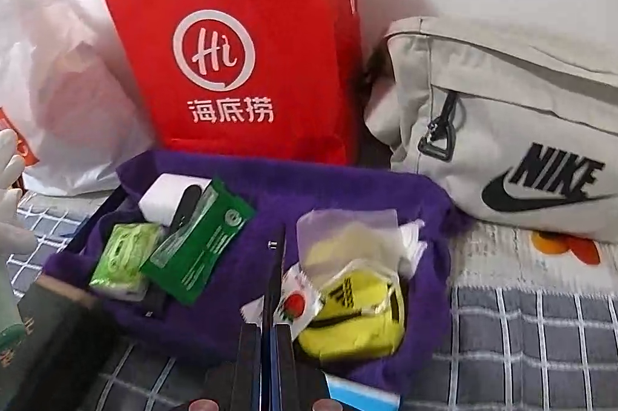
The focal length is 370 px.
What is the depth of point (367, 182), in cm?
33.8
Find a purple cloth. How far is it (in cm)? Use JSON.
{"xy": [302, 190], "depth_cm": 36.9}
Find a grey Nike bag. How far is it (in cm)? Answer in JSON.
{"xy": [537, 132], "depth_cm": 23.6}
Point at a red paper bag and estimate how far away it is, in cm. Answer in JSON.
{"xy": [235, 20], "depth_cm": 28.2}
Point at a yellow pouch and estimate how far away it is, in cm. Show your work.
Position in the image: (359, 323)
Edge pixels: (312, 320), (404, 309)
Size in the image = sqrt((404 - 312)**2 + (320 - 309)**2) = 93 px
True size ~ 6.3 cm
Depth = focal length * true size / size in the image = 370 * 6.3 / 93 = 25.1 cm
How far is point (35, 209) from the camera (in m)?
0.463
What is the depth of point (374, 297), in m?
0.247
